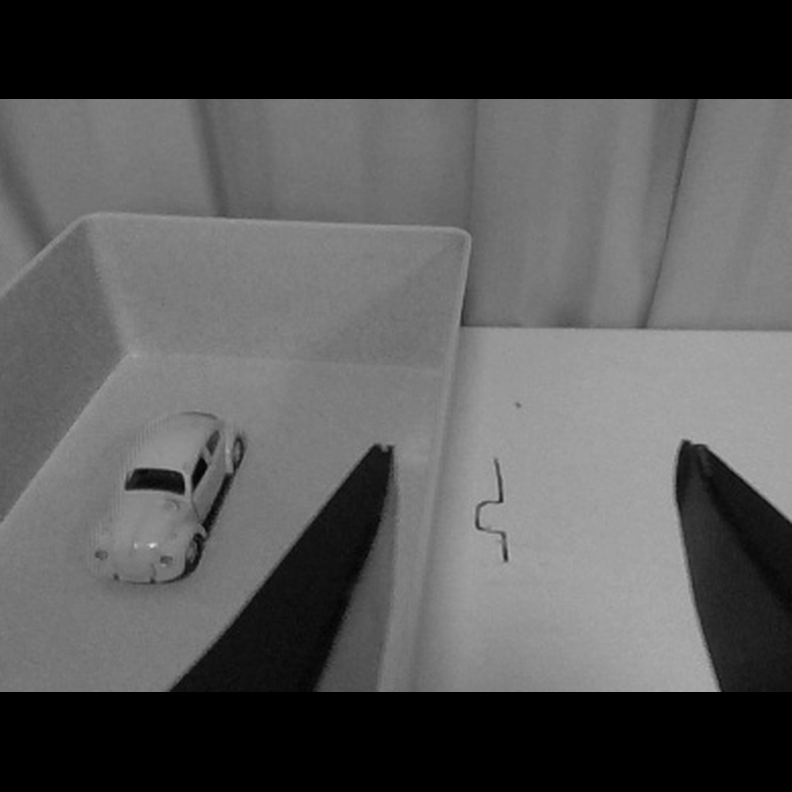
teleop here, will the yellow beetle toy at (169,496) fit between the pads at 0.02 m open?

Nope

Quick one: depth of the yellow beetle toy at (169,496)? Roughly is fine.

I'd say 0.38 m.

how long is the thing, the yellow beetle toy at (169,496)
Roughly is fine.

I'd say 0.09 m.

